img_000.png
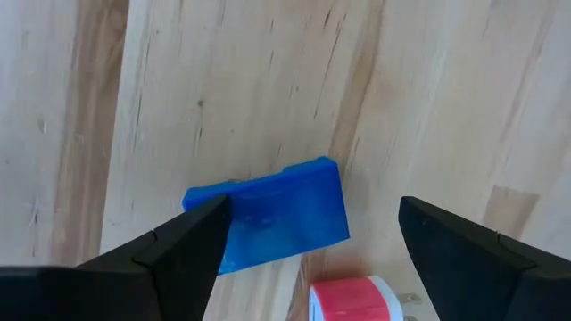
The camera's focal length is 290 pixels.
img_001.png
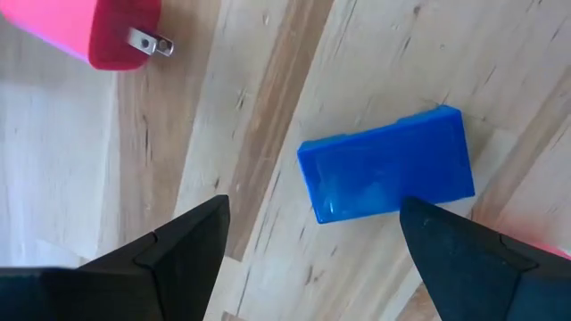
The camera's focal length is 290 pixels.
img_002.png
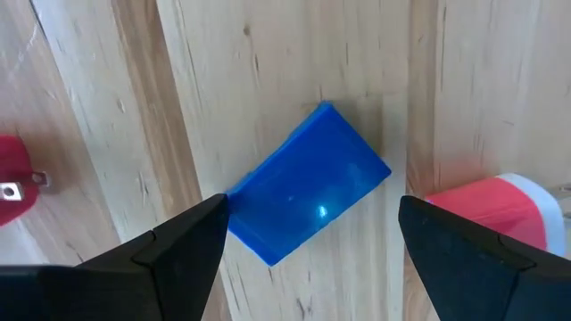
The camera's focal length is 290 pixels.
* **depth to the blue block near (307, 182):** 4.1 in
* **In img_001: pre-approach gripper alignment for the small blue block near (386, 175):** right 1.1 in; up 0.5 in
